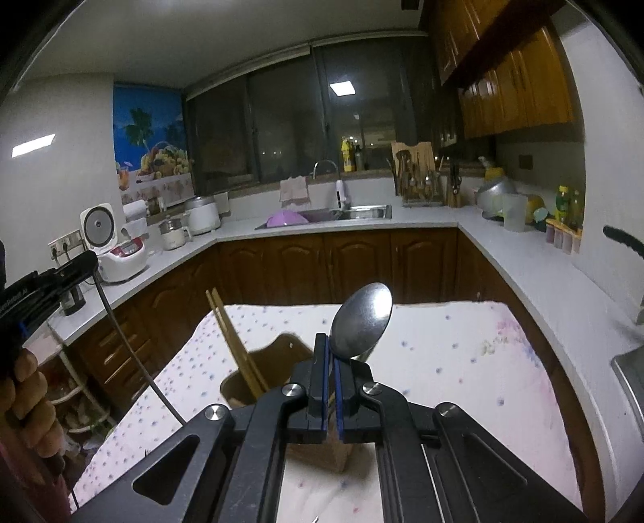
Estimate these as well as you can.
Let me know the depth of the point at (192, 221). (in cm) around 157.3 cm
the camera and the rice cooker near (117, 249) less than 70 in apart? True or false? true
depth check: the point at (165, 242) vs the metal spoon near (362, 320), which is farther the point at (165, 242)
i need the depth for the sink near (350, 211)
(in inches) around 61.3 in
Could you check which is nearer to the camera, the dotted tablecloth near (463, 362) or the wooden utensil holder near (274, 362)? the wooden utensil holder
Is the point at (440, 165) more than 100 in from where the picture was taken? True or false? false
